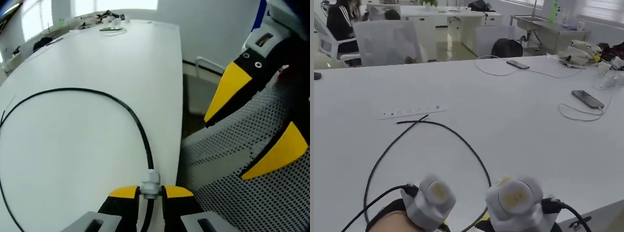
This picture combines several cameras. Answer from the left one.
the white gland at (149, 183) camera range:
11cm
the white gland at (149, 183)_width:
2cm
